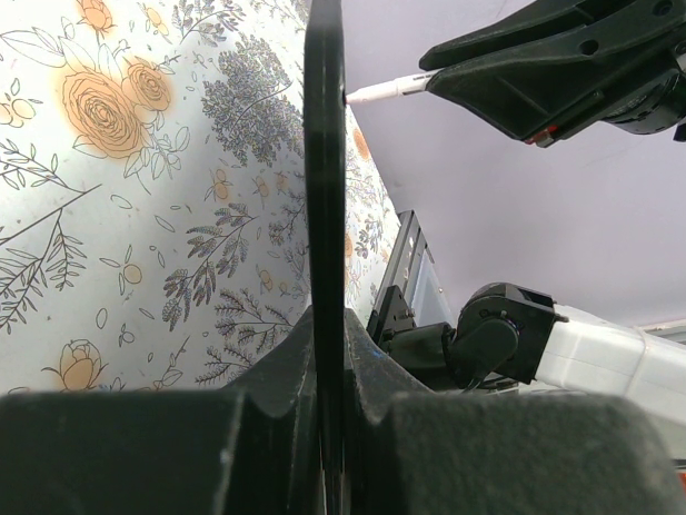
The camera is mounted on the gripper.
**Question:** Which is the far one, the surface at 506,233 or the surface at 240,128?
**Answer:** surface at 506,233

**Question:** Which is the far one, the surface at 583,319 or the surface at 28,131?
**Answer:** surface at 583,319

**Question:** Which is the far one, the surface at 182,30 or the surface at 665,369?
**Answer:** surface at 665,369

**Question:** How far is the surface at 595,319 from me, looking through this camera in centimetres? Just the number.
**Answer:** 34.5

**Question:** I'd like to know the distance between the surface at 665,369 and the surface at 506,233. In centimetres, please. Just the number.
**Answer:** 35.0

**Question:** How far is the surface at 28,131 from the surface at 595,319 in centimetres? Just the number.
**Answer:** 38.1

